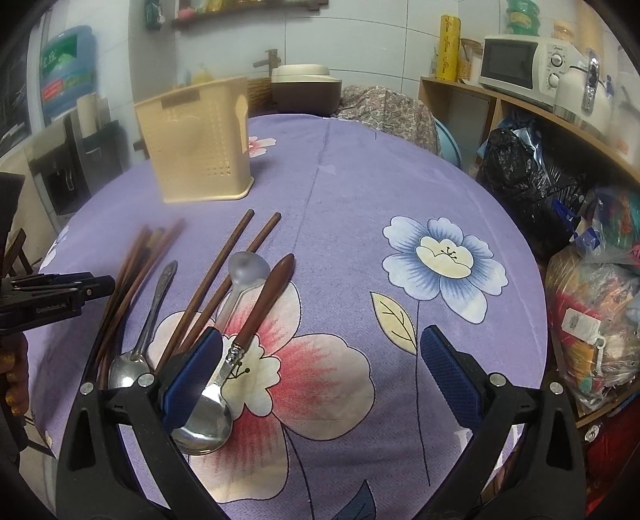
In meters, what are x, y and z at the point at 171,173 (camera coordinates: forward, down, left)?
(0.269, -0.112, 0.198)

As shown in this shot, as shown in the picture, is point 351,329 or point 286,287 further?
point 286,287

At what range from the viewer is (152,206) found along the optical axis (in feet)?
0.962

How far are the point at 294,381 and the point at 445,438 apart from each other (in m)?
0.106

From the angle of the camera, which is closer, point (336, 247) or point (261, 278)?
point (261, 278)

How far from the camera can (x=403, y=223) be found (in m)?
0.266

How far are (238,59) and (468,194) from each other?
122.1 centimetres

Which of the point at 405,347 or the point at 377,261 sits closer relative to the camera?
the point at 405,347

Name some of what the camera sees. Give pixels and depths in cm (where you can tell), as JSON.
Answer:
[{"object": "wooden-handled spoon", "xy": [256, 320], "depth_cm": 16.9}, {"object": "holder", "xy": [196, 148], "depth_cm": 24.7}, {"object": "microwave", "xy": [516, 64]}]

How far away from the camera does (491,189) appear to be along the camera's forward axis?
0.547 m

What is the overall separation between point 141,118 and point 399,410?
15.31 inches

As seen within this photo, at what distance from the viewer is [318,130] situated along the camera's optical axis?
0.510 metres

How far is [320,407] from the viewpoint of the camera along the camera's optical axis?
0.426 feet

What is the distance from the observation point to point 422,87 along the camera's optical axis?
0.972 meters

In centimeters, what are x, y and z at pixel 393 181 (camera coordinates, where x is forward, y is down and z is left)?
(33.9, -11.2, -10.5)

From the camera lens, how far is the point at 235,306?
18.4 centimetres

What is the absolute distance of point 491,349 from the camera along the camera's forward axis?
15.2 cm

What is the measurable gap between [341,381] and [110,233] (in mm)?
344
